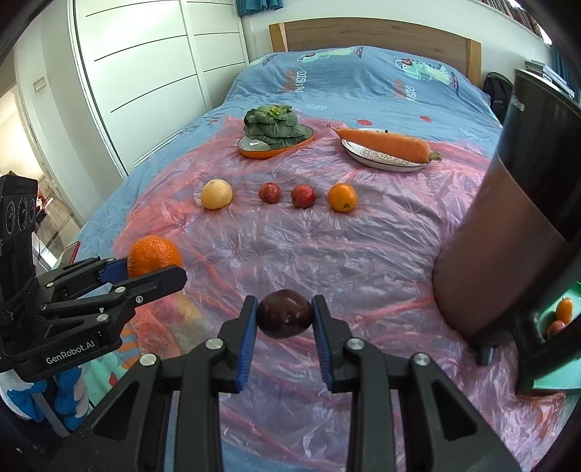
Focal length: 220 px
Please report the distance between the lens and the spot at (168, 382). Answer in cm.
6.2
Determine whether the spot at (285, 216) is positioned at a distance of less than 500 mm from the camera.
yep
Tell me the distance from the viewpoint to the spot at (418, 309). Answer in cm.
18.9
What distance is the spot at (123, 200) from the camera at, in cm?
45.3
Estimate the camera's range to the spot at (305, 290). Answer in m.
0.226
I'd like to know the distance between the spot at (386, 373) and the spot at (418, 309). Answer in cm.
16.6
